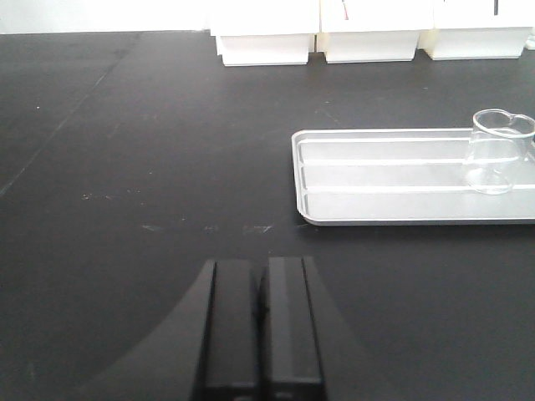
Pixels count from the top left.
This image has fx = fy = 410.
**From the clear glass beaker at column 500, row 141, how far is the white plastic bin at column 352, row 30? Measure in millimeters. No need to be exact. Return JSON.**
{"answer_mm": 302}

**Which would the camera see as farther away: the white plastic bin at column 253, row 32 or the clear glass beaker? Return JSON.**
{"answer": "white plastic bin"}

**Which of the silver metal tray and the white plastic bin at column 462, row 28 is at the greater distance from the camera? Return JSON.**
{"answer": "white plastic bin"}

